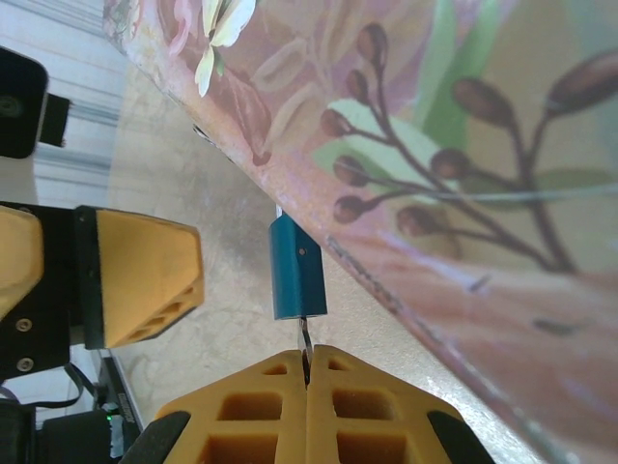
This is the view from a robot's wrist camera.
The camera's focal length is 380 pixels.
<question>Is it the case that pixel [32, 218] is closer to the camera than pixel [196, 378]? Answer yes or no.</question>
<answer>Yes</answer>
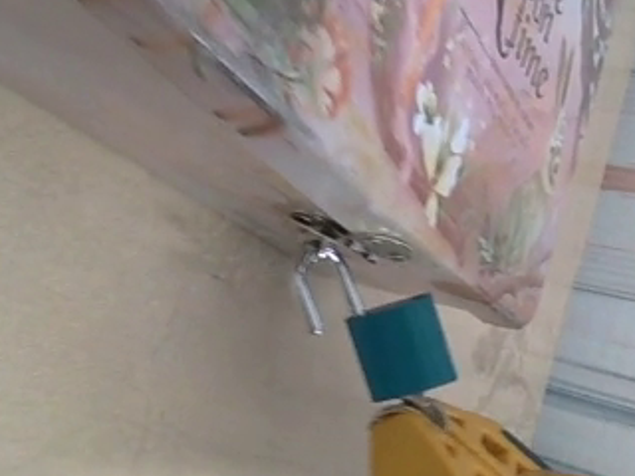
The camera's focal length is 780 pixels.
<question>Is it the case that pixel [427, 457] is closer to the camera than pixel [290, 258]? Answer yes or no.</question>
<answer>Yes</answer>
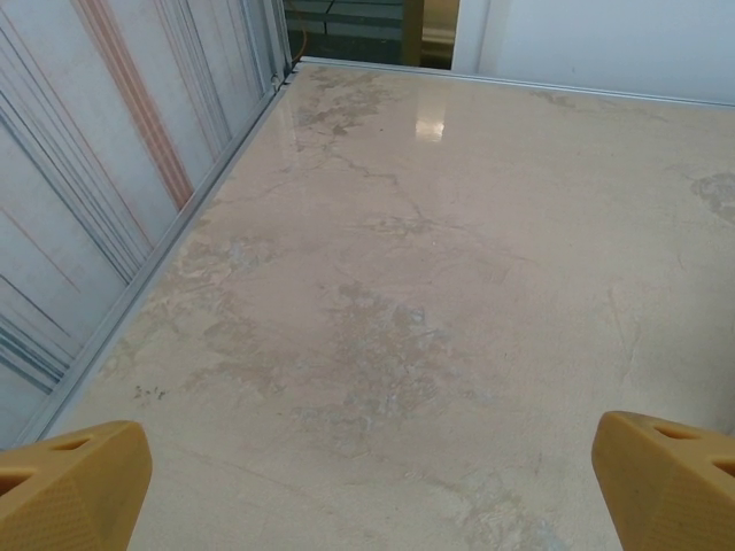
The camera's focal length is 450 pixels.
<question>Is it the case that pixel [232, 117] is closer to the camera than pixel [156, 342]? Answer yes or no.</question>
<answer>No</answer>
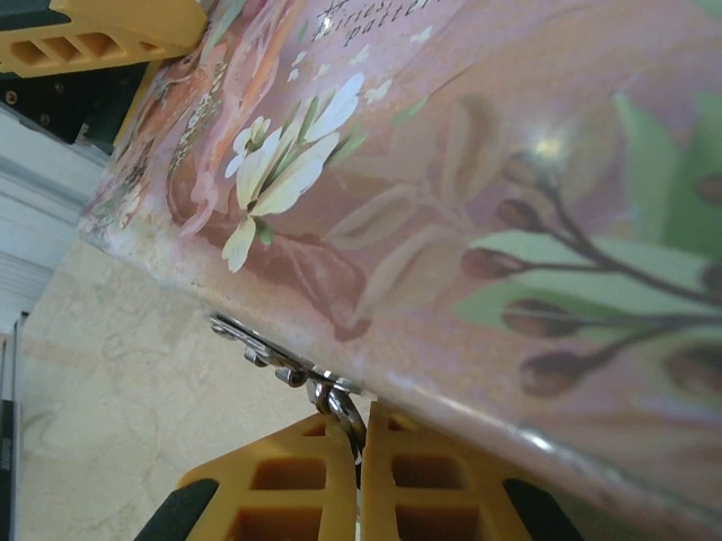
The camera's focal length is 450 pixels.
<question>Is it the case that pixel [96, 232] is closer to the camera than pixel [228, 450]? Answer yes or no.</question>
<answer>Yes</answer>
